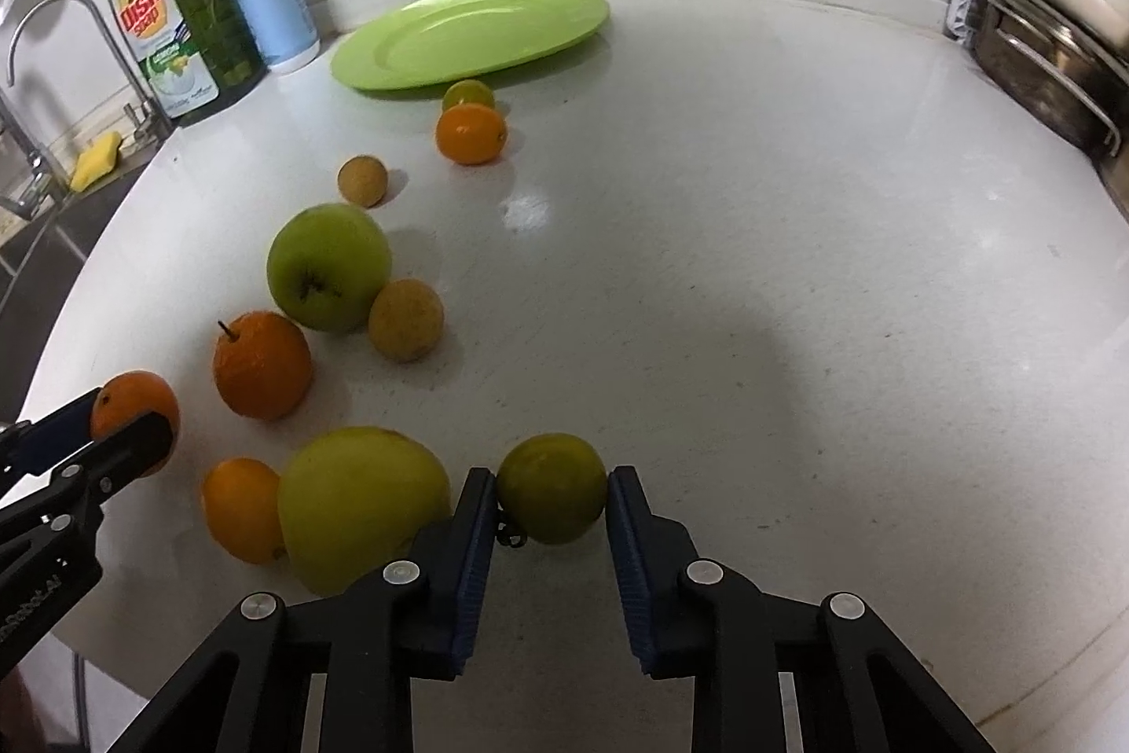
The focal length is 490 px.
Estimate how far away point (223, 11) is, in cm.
29.1
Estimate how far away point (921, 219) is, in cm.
18.9
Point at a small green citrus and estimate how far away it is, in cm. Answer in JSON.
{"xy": [552, 488], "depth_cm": 11.1}
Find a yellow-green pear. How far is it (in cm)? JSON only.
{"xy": [364, 506], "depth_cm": 10.6}
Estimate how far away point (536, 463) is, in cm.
11.4
